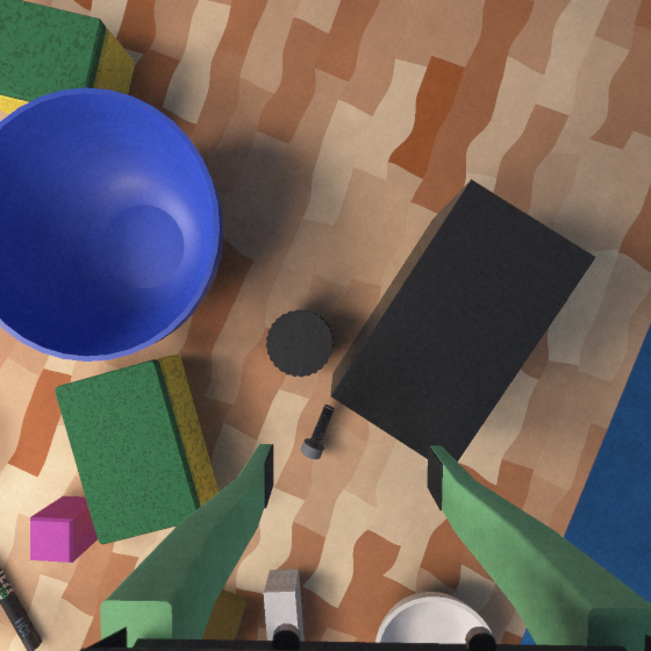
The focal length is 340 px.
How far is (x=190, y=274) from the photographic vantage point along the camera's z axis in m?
0.238

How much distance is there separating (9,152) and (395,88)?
0.803 ft

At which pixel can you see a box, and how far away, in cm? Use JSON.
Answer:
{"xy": [458, 322], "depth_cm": 16.7}

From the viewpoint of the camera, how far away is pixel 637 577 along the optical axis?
0.839 m

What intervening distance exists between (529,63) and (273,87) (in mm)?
177

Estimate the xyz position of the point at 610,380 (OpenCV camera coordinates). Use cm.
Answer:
(19.8, 3.8, 23.4)

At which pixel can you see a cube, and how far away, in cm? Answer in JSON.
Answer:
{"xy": [62, 530], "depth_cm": 22.2}

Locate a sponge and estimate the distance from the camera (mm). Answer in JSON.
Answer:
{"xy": [137, 448], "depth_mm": 212}

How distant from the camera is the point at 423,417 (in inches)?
6.66

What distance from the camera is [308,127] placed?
0.781ft

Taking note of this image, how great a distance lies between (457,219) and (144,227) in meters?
0.208

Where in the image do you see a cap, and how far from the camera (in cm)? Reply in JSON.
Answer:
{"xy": [300, 343], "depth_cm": 21.4}

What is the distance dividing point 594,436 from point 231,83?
356 millimetres

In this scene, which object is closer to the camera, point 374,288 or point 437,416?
point 437,416

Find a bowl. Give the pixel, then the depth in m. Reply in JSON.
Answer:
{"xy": [429, 620], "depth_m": 0.240}

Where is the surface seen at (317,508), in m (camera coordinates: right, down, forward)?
(-0.005, 0.133, 0.245)

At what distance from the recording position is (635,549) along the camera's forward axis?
2.748 feet

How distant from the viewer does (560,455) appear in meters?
0.237

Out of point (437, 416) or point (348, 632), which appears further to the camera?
point (348, 632)

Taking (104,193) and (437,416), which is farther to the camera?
(104,193)

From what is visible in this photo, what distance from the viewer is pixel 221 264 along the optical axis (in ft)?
0.797

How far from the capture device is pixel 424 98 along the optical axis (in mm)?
234

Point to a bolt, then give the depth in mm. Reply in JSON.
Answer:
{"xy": [317, 435], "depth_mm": 232}
